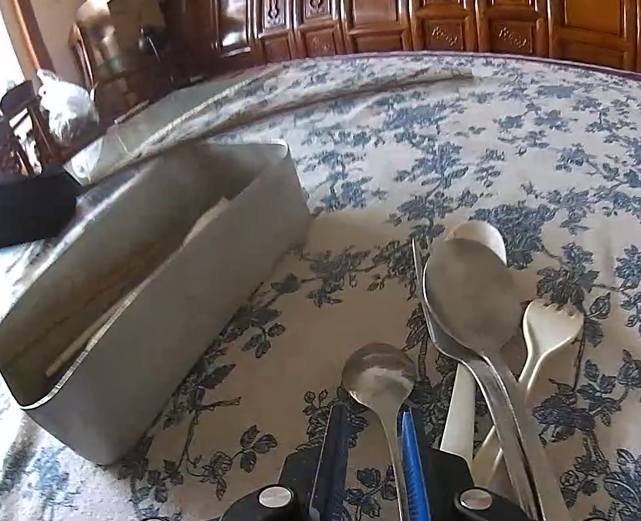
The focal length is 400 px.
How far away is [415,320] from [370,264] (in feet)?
0.159

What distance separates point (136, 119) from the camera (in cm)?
84.3

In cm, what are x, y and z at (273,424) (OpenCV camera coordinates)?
(-2.1, 6.7, 15.7)

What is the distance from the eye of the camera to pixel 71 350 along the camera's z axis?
229 mm

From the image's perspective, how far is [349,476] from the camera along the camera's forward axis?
0.131 meters

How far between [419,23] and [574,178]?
45.74 inches

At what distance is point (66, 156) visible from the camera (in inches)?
59.62

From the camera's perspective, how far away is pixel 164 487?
0.145m

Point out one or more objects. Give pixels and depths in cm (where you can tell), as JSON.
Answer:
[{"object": "white plastic fork", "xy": [546, 331], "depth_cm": 13.4}, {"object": "box", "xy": [221, 267], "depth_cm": 20.1}, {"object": "small metal spoon", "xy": [380, 372], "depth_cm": 16.1}, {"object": "white spoon", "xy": [481, 237]}, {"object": "large metal spoon", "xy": [465, 299], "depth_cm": 15.4}]

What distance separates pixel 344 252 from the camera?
0.766 feet

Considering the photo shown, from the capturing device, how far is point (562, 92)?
38.4 centimetres

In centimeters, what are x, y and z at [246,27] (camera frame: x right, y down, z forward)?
(-35.3, -103.6, 155.3)

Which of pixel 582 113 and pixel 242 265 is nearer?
pixel 242 265

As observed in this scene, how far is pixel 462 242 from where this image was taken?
0.166 m

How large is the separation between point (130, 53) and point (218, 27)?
0.440 metres

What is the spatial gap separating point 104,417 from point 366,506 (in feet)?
0.383

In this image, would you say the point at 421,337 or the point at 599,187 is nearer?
the point at 421,337
